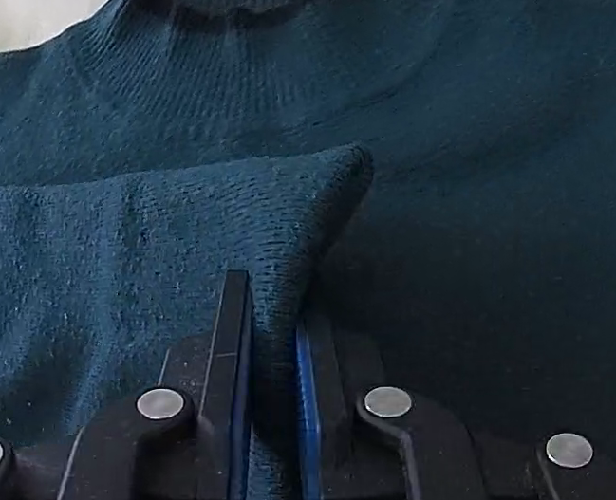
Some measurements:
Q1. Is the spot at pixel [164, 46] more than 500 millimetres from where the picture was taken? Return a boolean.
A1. false

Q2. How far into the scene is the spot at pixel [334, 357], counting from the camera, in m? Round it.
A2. 0.10

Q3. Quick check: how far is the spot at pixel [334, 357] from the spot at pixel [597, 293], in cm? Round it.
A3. 8

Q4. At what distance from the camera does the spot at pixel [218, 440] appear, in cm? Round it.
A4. 8

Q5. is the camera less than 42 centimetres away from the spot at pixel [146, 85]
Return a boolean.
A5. true

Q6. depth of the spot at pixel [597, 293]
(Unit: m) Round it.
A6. 0.13

